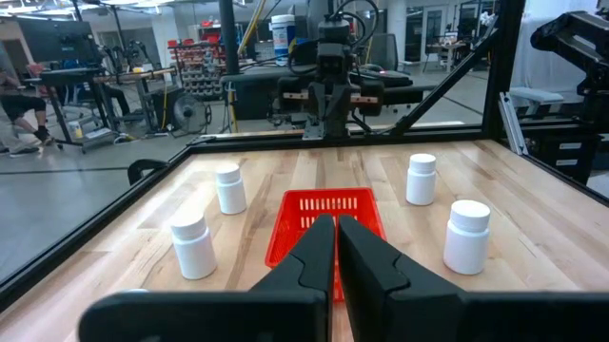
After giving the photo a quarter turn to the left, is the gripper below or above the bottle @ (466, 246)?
below
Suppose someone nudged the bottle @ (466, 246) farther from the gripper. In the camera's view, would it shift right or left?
right
